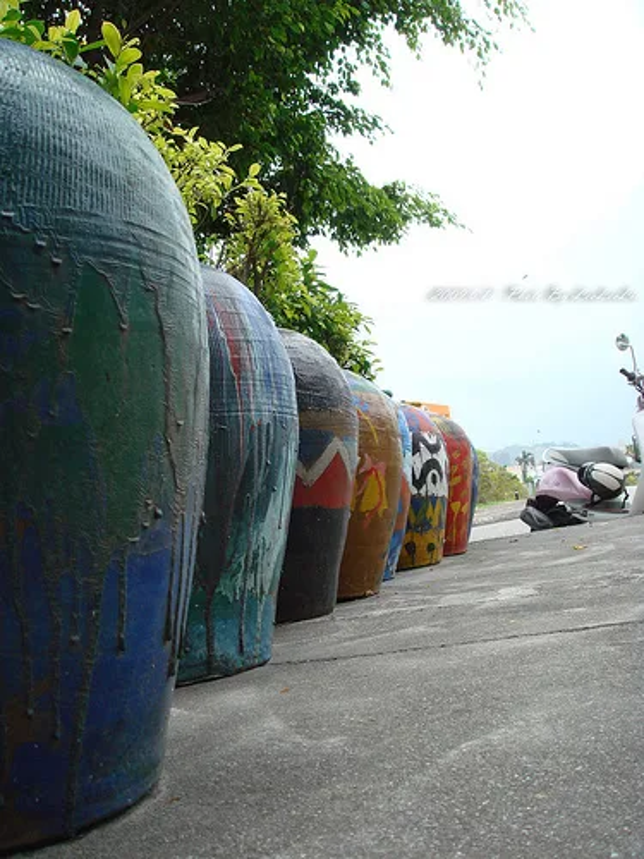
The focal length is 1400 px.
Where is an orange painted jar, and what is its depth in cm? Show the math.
Pixel: (371, 492)
Opposite edges: (364, 595), (378, 389)
Span in pixels = √((378 - 364)² + (595 - 389)²) = 206 px
True span ≈ 65.6 cm
Depth = focal length · true span / span in pixels = 1400 · 65.6 / 206 = 445.8 cm
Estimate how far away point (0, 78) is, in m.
2.552
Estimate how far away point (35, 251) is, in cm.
248.9
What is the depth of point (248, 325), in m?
3.296
